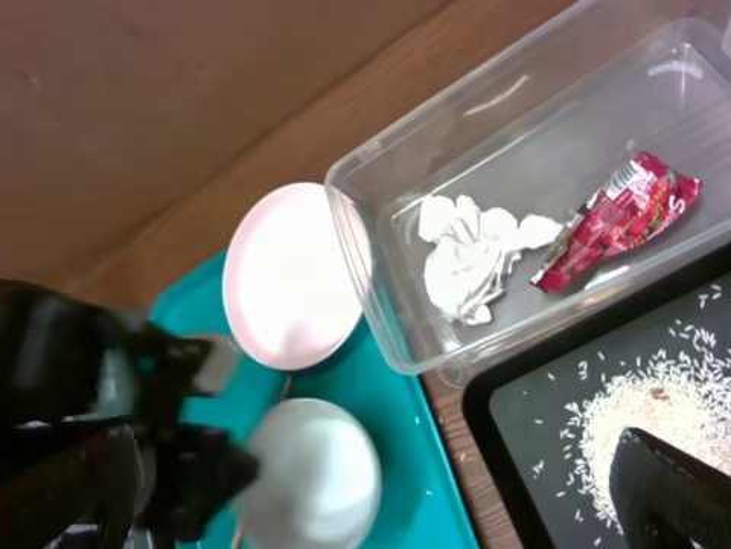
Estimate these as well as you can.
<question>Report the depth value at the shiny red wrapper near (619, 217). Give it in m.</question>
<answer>0.368 m</answer>
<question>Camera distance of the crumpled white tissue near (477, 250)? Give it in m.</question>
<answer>0.403 m</answer>
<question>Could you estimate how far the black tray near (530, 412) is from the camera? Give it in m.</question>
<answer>0.379 m</answer>
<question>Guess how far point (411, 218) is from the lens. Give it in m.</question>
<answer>0.467 m</answer>
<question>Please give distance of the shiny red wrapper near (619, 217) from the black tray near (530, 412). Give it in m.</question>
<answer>0.163 m</answer>
